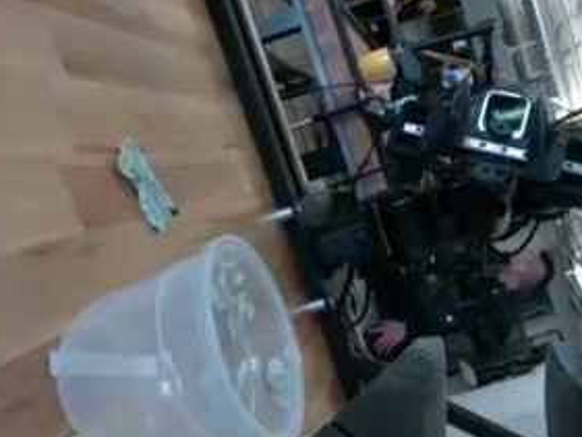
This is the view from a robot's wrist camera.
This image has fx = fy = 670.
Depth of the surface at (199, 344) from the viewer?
29.6 centimetres

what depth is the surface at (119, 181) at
45.3 centimetres

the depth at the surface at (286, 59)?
182.9 centimetres

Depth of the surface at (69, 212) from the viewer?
39.2 centimetres

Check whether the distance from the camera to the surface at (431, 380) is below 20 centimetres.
yes

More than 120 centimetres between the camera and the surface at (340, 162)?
yes

